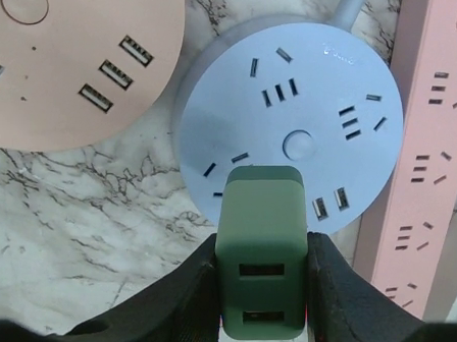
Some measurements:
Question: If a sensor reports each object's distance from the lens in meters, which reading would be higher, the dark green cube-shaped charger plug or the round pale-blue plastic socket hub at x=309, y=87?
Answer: the round pale-blue plastic socket hub

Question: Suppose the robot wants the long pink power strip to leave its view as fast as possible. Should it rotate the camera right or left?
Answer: left

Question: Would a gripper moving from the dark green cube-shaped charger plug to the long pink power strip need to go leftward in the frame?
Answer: no

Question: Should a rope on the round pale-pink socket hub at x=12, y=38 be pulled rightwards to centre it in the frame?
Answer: yes

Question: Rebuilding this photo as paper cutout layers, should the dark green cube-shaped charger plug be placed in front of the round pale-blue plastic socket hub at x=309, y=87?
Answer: yes

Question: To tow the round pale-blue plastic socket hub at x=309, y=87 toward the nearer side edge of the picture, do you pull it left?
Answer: no

